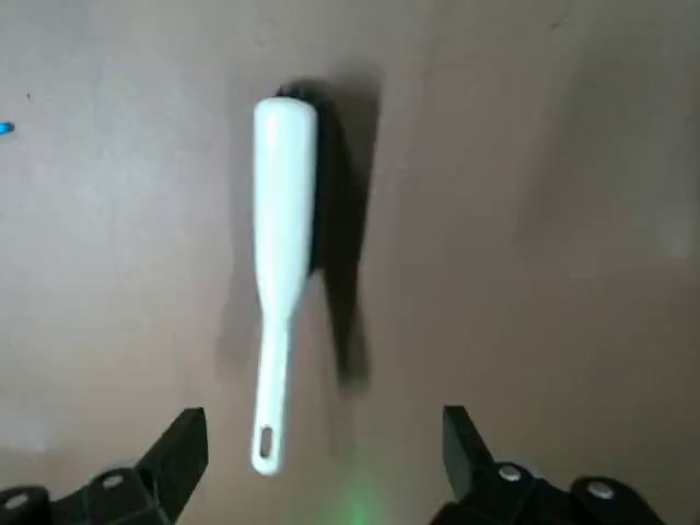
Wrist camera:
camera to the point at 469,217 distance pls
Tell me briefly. Depth: 12.9 in.
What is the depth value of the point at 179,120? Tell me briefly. About 12.5 in from the camera.
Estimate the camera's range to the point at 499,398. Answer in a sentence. The point at 499,398 sits about 15.6 in away.
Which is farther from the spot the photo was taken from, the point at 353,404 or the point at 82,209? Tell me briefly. Looks like the point at 353,404.
